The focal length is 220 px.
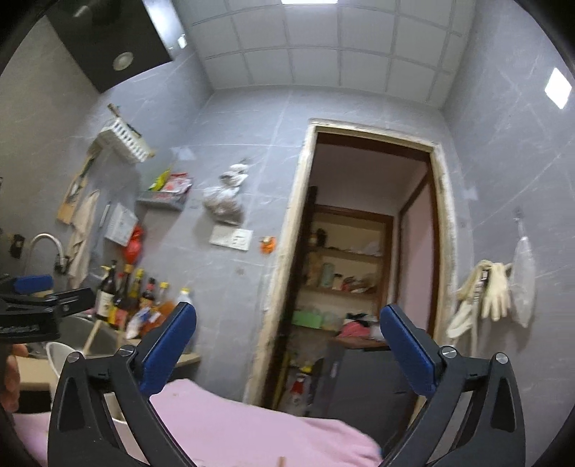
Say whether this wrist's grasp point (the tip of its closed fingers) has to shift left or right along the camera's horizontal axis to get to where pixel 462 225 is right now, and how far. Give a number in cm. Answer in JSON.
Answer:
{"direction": "right", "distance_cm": 80.8}

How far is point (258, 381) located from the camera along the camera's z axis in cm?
70.0

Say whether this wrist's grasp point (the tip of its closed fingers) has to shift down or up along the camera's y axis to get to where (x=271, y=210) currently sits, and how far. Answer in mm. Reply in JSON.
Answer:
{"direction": "up", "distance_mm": 157}

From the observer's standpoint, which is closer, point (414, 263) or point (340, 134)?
point (340, 134)

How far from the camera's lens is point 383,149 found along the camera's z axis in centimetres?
108.8

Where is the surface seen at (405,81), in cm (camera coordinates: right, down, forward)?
(72.2, -95.0, 92.5)

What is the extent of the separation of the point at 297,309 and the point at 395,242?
115.9cm

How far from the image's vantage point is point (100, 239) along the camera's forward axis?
0.723 meters

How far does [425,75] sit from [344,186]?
1.442m

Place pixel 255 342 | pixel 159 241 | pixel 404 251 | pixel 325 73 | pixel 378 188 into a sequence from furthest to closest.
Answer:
pixel 378 188
pixel 404 251
pixel 325 73
pixel 159 241
pixel 255 342

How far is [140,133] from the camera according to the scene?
0.819 m

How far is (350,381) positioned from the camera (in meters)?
0.942

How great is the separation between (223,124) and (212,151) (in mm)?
222

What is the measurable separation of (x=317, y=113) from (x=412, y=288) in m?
1.366

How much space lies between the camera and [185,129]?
1.146 m

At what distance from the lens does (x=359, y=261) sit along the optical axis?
214.4cm

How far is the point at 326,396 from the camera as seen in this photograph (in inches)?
40.72

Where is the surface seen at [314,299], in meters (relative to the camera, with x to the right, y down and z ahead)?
(0.277, 0.570, 2.063)

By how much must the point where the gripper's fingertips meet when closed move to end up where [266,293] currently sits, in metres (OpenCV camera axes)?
(-0.071, 0.163, 0.675)

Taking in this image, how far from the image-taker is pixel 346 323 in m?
1.815

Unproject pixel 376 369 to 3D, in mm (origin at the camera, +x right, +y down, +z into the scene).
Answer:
(480, 685, 949)

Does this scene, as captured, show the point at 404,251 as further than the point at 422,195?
Yes

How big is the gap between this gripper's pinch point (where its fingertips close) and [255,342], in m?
0.714

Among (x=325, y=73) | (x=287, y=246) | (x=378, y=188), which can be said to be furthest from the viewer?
(x=378, y=188)

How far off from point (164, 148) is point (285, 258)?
910 millimetres

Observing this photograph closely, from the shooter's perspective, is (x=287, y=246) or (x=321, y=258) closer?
(x=287, y=246)

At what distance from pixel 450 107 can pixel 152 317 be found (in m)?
1.877
